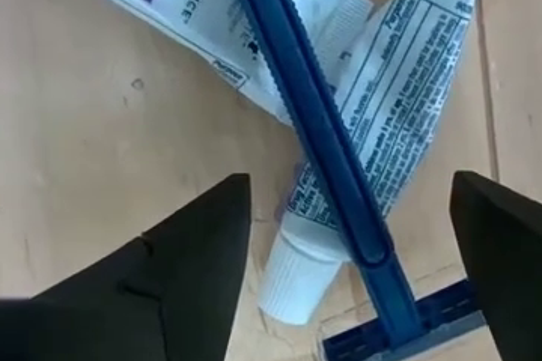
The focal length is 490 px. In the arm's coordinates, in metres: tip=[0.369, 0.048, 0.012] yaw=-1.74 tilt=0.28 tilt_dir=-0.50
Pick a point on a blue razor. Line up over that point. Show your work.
Blue razor: at (304, 106)
Spot straight below the gripper: (361, 202)
Offset right in the image ≈ -0.013 m
Offset up in the image ≈ 0.022 m
Image right, in the arm's axes = (cos(yaw), sin(yaw)) = (cos(-1.74), sin(-1.74)) = (-0.168, -0.986)
Image up, in the arm's axes = (-sin(yaw), cos(yaw)) = (0.986, -0.168)
Move = offset right × image right + offset up × image up = -0.013 × (-0.168, -0.986) + 0.022 × (0.986, -0.168) = (0.024, 0.009) m
New position = tip + move = (0.369, 0.048) + (0.024, 0.009) = (0.393, 0.057) m
Length of the move = √(0.024² + 0.009²) = 0.026 m
Already lined up (within 0.02 m)? 0.026 ≥ 0.02, so no
